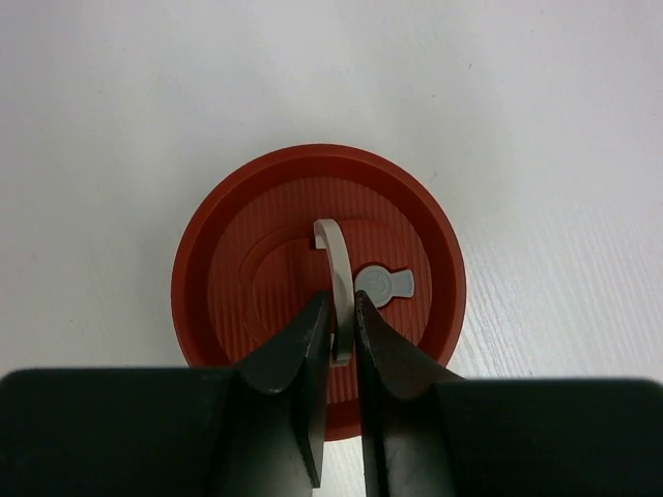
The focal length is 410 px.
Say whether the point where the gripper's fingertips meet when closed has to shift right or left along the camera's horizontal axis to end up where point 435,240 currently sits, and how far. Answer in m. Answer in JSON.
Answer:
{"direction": "right", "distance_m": 0.038}

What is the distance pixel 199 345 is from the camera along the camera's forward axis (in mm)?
147

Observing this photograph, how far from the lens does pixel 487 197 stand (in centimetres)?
23.4

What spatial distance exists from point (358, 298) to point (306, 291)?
0.03 meters

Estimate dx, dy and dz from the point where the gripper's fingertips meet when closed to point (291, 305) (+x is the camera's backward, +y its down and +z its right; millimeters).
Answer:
(-1, 2, -18)

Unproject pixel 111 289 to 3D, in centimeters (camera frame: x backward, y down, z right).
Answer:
(-20.6, 2.1, -11.5)

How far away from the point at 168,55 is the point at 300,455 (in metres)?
0.22

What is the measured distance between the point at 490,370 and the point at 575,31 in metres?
0.21

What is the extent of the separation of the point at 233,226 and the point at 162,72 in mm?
118

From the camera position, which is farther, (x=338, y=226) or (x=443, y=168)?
(x=443, y=168)

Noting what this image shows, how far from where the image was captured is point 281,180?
156mm

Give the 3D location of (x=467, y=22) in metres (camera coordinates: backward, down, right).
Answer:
(-0.239, -0.136, 0.078)

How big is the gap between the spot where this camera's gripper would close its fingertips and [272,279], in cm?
2.6

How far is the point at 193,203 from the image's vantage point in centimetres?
21.3

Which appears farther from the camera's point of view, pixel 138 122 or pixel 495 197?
pixel 495 197

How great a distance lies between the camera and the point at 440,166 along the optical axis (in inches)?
9.11

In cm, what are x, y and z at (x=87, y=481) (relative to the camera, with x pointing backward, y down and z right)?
(-2.9, 1.7, -1.8)

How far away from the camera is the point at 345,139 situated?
0.740ft

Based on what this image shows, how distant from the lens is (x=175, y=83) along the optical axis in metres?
0.22

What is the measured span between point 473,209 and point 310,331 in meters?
0.16

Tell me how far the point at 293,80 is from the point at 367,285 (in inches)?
5.30

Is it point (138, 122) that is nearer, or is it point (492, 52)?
point (138, 122)

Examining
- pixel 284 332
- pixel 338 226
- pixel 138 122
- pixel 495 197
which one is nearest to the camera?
pixel 284 332

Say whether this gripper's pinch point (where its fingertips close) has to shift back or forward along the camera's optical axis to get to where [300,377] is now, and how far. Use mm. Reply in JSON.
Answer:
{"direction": "back", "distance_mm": 76}

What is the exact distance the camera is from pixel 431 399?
33 millimetres

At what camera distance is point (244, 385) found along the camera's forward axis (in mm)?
41

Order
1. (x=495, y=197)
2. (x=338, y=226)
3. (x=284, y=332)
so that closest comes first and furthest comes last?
1. (x=284, y=332)
2. (x=338, y=226)
3. (x=495, y=197)
